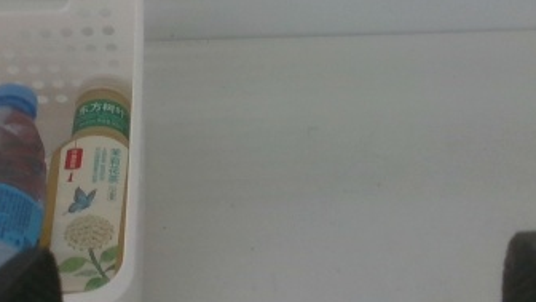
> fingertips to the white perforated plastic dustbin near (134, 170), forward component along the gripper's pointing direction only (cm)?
23.8 cm forward.
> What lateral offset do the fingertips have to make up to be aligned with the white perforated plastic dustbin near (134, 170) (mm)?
70 mm left to line up with the white perforated plastic dustbin near (134, 170).
